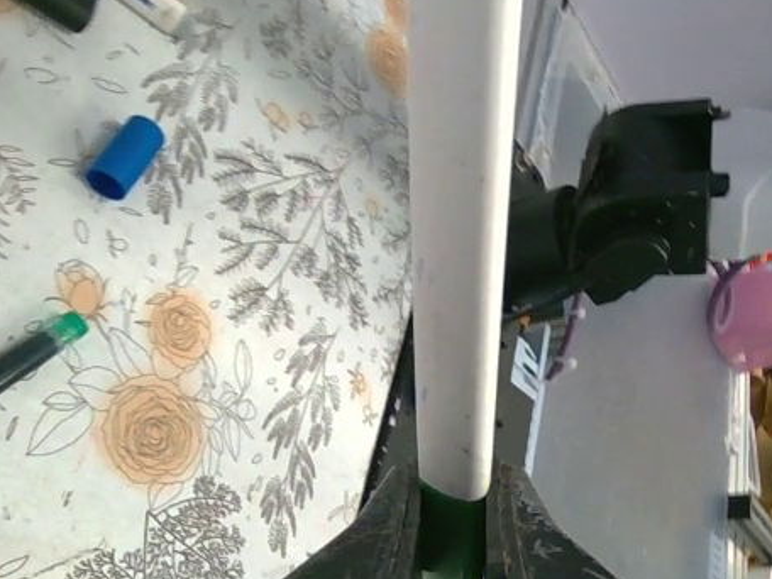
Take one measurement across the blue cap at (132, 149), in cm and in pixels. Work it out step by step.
Physical size ~ 3.3 cm
Edges: (98, 192), (155, 122)
Size in pixels = sqrt((155 - 98)**2 + (192 - 122)**2) = 90 px
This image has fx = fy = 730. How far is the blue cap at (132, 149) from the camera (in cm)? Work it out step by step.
Distance from the camera = focal length * physical size / size in pixels = 730 * 3.3 / 90 = 26.8 cm
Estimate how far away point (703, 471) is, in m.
0.744
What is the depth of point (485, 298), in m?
0.096
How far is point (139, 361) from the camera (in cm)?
26.6
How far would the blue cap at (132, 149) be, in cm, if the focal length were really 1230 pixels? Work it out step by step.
Distance from the camera = focal length * physical size / size in pixels = 1230 * 3.3 / 90 = 45.1 cm
